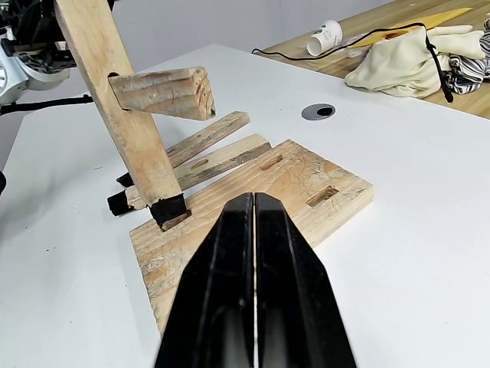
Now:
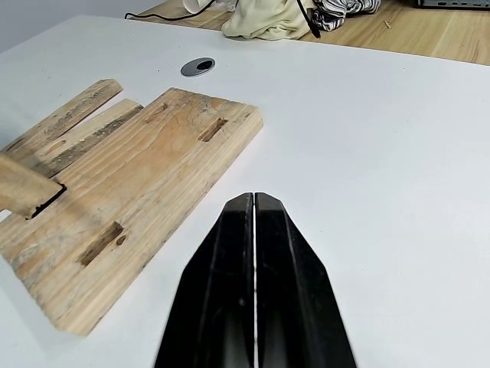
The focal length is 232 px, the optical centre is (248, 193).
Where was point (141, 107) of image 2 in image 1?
[268, 144]
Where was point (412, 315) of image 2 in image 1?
out of view
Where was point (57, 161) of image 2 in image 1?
[199, 175]
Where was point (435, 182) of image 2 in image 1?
out of view
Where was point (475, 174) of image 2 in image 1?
out of view
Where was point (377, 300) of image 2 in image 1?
out of view
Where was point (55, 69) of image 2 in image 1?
hidden
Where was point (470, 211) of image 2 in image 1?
out of view
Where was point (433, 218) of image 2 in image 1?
out of view
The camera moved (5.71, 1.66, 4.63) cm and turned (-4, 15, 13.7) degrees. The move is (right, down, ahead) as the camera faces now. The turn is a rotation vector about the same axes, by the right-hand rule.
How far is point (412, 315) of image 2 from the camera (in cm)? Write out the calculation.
In image 1: out of view, so can't triangulate
Depth ~ 13.9 cm
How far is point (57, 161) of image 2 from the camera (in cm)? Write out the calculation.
In image 1: (199, 175)
Lens distortion: small
Corrected for the turn = (199, 175) rotated by (4, -15, -13.7) degrees = (125, 177)
Disparity in x = 125 - 57 = 68 px
Pixels from centre = 125 - 248 = -123 px
Depth = (focal length * move right - pixels from centre * move ahead) / disparity = (232 * 5.71 - (-123) * 4.63) / 68 = (1324.72 - (-569.49)) / 68 = 1894.21 / 68 = 27.9 cm
